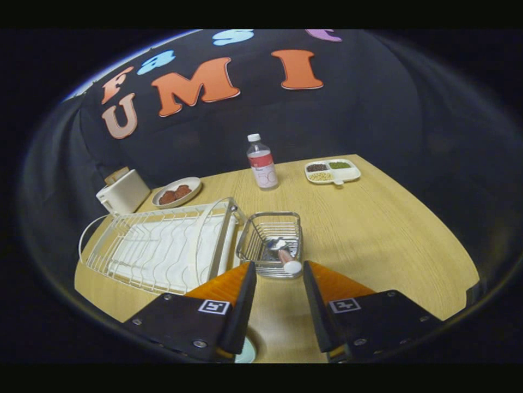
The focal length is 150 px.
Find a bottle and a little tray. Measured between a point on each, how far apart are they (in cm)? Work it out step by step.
Bottle: at (262, 162), depth: about 39.5 cm
Little tray: at (333, 171), depth: about 45.4 cm
Offset across the image: about 22.4 cm
Depth offset = 45.4 - 39.5 = 5.9 cm
Straight-line distance = sqrt(offset across the image^2 + depth offset^2) = sqrt(22.4^2 + 5.9^2) = 23.2 cm
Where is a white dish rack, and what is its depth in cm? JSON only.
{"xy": [164, 245], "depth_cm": 28.8}
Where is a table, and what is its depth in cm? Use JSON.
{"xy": [383, 240], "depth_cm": 22.3}
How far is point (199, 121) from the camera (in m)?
0.481
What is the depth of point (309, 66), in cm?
38.7
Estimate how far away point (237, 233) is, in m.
0.313
